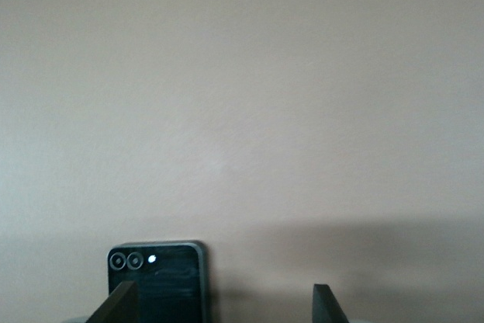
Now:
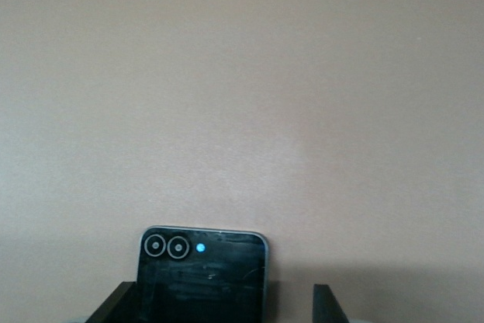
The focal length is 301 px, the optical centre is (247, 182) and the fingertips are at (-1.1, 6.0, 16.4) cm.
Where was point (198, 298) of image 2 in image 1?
[155, 296]
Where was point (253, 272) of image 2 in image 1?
[192, 273]
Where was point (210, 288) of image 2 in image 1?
[162, 288]
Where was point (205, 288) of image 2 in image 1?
[158, 288]
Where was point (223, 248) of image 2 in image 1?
[169, 257]
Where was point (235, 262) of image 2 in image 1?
[178, 266]
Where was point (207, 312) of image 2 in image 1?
[163, 306]
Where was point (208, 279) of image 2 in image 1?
[160, 282]
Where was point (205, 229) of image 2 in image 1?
[155, 243]
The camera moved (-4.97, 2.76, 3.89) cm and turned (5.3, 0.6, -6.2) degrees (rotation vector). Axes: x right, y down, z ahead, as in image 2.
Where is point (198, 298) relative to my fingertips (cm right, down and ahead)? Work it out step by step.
Match in image 1: (155, 296)
Lens distortion: small
Corrected for the turn = (155, 296) rotated by (-5.3, -0.6, 6.2) degrees = (134, 318)
Parallax in x = 134 - 198 = -64 px
Pixels from centre = 134 - 247 = -113 px
Depth = (focal length * move right - pixels from centre * move ahead) / parallax = (301 * (-4.97) - (-113) * 3.89) / (-64) = (-1495.97 - (-439.57)) / (-64) = -1056.4 / (-64) = 16.5 cm
Right of the camera = (x - centre x) * depth / focal length = (198 - 247) * 16.5 / 301 = -2.7 cm
Down from the camera = (y - centre y) * depth / focal length = (298 - 182) * 16.5 / 301 = 6.4 cm
From the fingertips = (right, down, depth) - fingertips = (-2.7, 6.4, 16.5) - (-1.1, 6.0, 16.4) = (-1.6, 0.4, 0.1) cm
Between the fingers? yes
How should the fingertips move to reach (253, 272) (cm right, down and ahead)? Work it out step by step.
Match in image 1: (192, 273)
Lens distortion: small
Corrected for the turn = (192, 273) rotated by (-5.3, -0.6, 6.2) degrees = (176, 298)
Parallax in x = 176 - 253 = -77 px
Pixels from centre = 176 - 247 = -71 px
Depth = (focal length * move right - pixels from centre * move ahead) / parallax = (301 * (-4.97) - (-71) * 3.89) / (-77) = (-1495.97 - (-276.19)) / (-77) = -1219.78 / (-77) = 15.8 cm
Right of the camera = (x - centre x) * depth / focal length = (253 - 247) * 15.8 / 301 = 0.3 cm
Down from the camera = (y - centre y) * depth / focal length = (272 - 182) * 15.8 / 301 = 4.7 cm
From the fingertips = (right, down, depth) - fingertips = (0.3, 4.7, 15.8) - (-1.1, 6.0, 16.4) = (1.4, -1.3, -0.6) cm
Between the fingers? maybe
